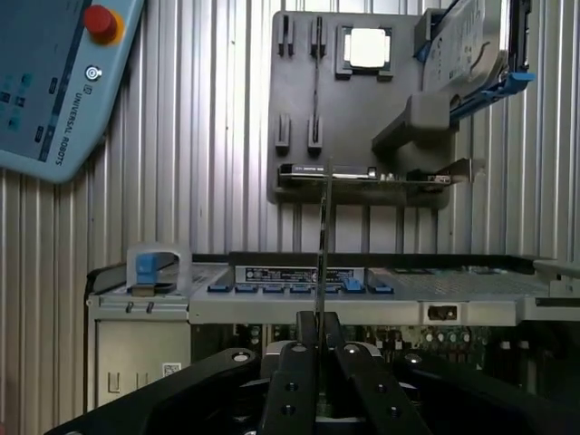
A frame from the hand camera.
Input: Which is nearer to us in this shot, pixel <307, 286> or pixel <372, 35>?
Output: pixel <307, 286>
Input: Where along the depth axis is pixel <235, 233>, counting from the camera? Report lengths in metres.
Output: about 0.41m
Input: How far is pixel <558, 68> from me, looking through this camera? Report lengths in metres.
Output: about 0.41m
